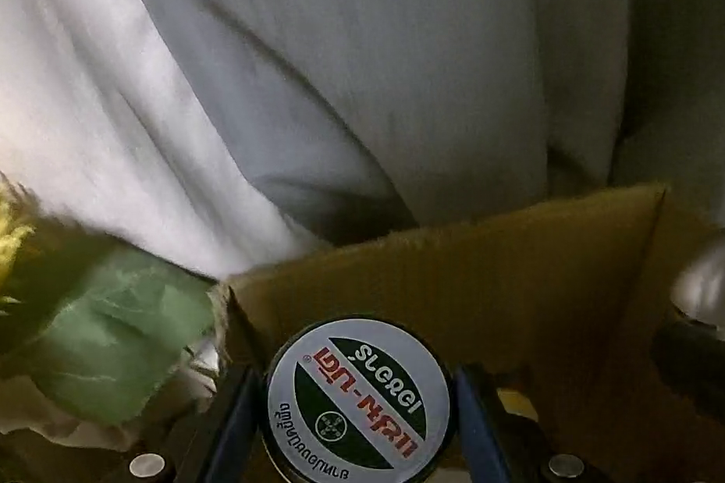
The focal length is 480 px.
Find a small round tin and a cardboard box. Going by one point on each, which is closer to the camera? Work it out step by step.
Small round tin: at (358, 400), depth ≈ 10.5 cm
Cardboard box: at (553, 295), depth ≈ 24.5 cm
Compare the depths: 10.5 < 24.5
Answer: small round tin
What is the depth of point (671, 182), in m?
0.204
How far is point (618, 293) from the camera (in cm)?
26.0
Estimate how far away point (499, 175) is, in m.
0.192
